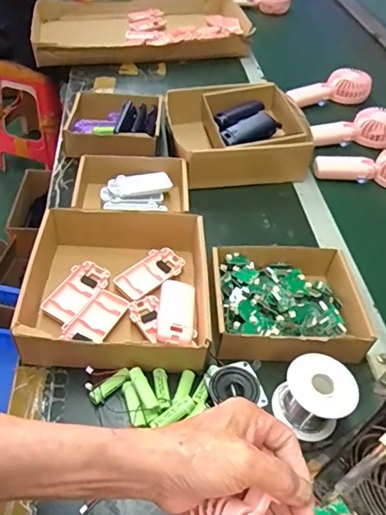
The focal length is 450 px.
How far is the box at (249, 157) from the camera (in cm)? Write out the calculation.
Endpoints: (169, 137), (312, 138)
Real span: about 24.9 cm
Apparent span = sqrt((312 - 169)^2 + (138 - 137)^2) = 143 px
Depth = focal length * real span / apparent span = 450 * 24.9 / 143 = 78.4 cm
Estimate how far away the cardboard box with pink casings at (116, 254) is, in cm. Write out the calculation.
Endpoints: (15, 307), (210, 307)
Real span: about 24.2 cm
Apparent span = 210 - 15 = 195 px
Depth = focal length * real span / apparent span = 450 * 24.2 / 195 = 55.8 cm
